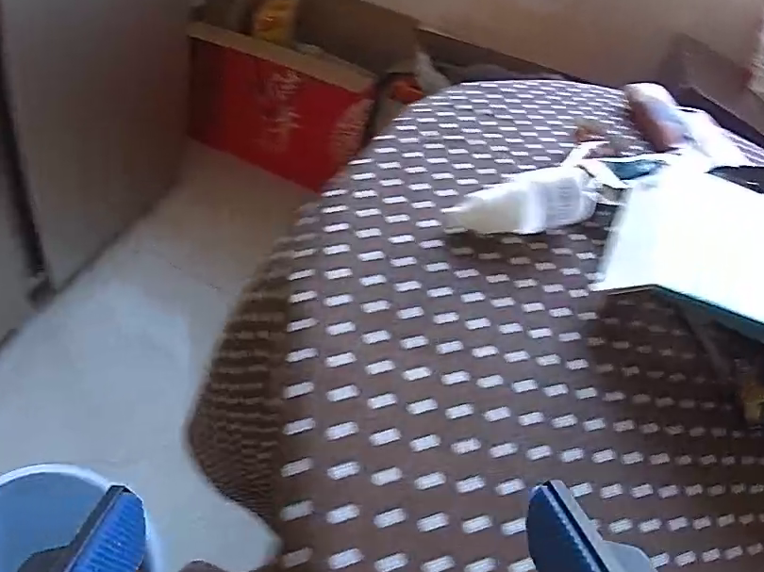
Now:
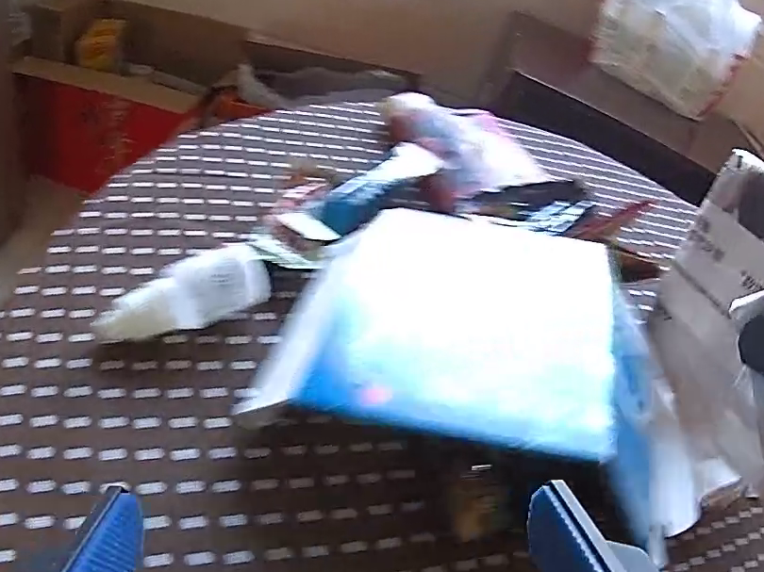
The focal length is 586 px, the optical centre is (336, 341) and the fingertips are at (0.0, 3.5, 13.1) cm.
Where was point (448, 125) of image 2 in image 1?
[679, 116]
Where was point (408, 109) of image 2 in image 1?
[647, 97]
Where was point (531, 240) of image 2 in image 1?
out of view
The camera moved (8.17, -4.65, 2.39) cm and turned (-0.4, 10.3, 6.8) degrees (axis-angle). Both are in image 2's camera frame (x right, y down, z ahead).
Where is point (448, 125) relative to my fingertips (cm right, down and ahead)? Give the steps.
Same point in image 1: (679, 116)
Lens distortion: too large to triangulate
Depth by eye ≈ 32.4 cm
Right of the camera ≈ 6.6 cm
Down from the camera ≈ -12.7 cm
From the fingertips = (right, down, depth) − fingertips = (6.6, -12.7, 32.4) − (0.0, 3.5, 13.1) = (6.6, -16.2, 19.3) cm
Between the fingers? no
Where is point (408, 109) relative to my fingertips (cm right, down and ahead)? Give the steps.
Same point in image 1: (647, 97)
Lens distortion: too large to triangulate
Depth by eye ≈ 32.8 cm
Right of the camera ≈ 4.3 cm
Down from the camera ≈ -13.8 cm
From the fingertips = (right, down, depth) − fingertips = (4.3, -13.8, 32.8) − (0.0, 3.5, 13.1) = (4.3, -17.3, 19.7) cm
Between the fingers? no
